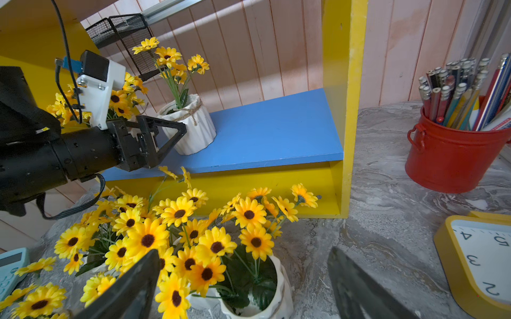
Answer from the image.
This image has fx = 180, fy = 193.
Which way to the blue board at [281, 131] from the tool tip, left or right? right
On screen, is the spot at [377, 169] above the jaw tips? Yes.
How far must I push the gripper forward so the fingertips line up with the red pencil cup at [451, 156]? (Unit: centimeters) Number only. 17.6
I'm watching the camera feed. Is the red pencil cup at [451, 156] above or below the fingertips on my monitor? Above.
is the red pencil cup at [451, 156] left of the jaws No.
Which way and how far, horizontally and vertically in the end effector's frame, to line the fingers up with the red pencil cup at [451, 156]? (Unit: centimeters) right: 30.4 and down: 2.9
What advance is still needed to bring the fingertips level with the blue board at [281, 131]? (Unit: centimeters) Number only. 24.3
